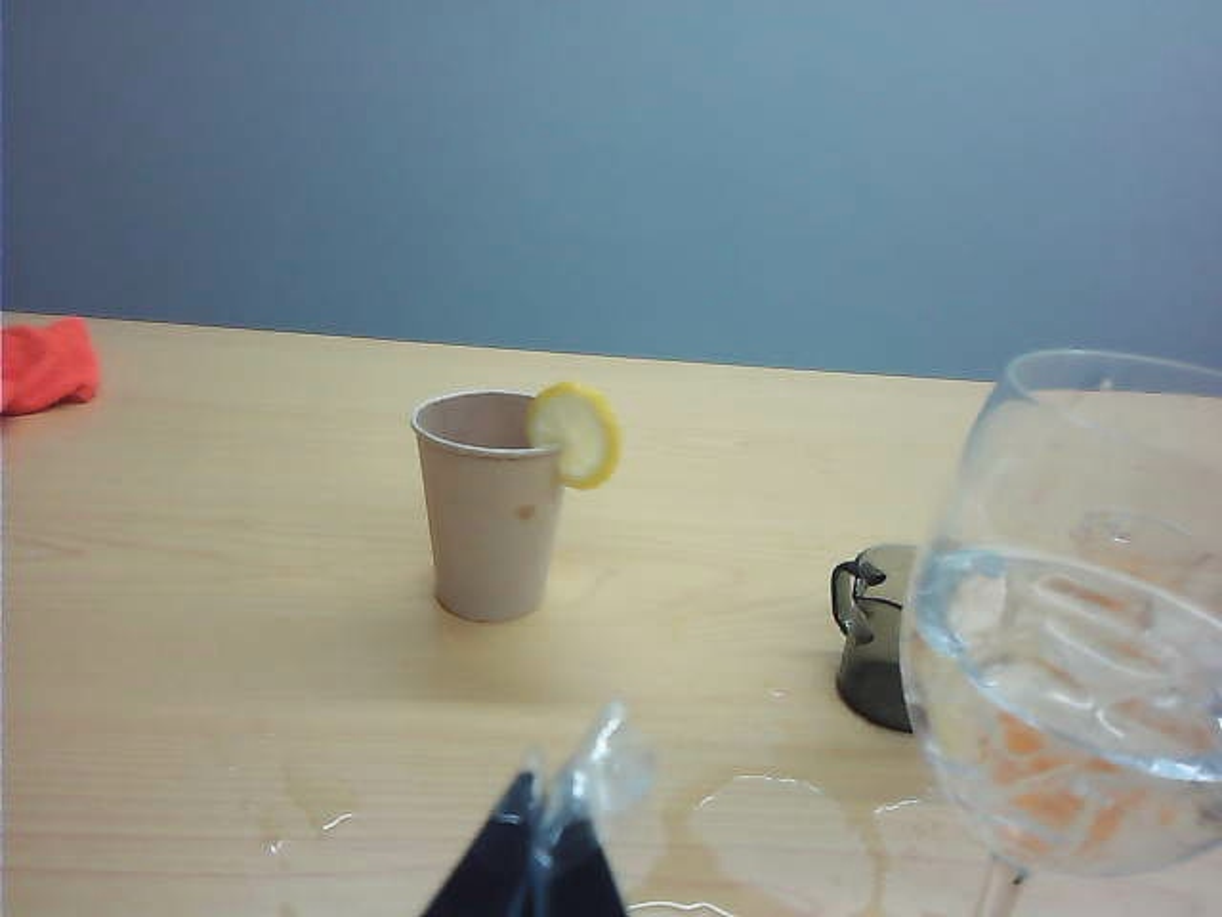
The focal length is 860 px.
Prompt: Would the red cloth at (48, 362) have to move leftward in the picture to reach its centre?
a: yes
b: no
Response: b

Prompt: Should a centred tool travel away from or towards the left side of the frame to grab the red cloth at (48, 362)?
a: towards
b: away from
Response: a

